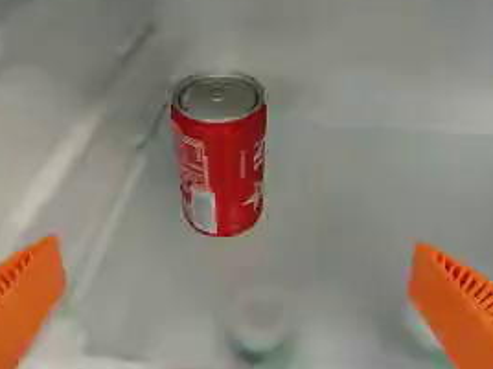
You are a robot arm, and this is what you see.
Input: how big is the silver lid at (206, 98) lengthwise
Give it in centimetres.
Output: ~5.4 centimetres
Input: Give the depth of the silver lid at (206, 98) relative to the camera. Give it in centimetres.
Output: ~25.8 centimetres
